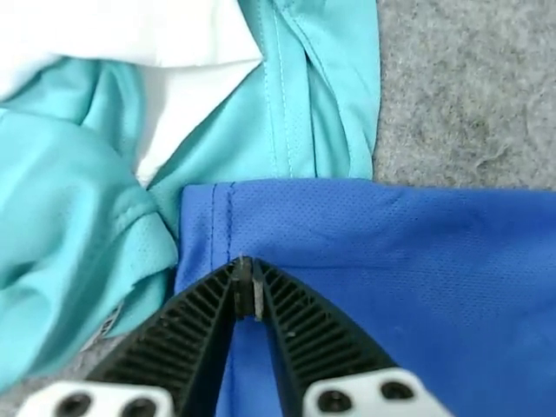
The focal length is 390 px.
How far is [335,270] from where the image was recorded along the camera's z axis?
0.142 meters

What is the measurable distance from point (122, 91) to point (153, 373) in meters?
0.089

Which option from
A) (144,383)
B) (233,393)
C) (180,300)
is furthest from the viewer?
(233,393)

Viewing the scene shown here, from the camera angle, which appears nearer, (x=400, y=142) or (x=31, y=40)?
(x=31, y=40)

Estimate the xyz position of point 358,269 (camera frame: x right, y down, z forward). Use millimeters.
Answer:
(32, 24, 142)

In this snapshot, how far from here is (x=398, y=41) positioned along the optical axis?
16.0 cm

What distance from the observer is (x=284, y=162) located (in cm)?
14.9

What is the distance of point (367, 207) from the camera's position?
13.4 cm

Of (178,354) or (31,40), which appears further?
(31,40)

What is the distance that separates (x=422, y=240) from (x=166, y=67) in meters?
0.107

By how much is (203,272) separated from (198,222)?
0.67 inches

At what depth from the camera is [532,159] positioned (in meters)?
0.158

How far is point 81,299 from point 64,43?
7.6 centimetres

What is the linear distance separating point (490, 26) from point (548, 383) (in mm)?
139

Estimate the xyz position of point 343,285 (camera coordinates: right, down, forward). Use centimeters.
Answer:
(2.7, 2.9, 14.1)

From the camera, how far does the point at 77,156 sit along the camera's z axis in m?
0.117

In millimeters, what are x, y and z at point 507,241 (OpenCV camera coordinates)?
(85, 13, 141)

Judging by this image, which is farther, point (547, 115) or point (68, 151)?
point (547, 115)

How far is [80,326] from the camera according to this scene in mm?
123

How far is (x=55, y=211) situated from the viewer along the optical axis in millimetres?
113

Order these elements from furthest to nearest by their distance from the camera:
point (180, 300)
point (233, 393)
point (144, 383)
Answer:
point (233, 393) → point (180, 300) → point (144, 383)

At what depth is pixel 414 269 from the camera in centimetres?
14.2
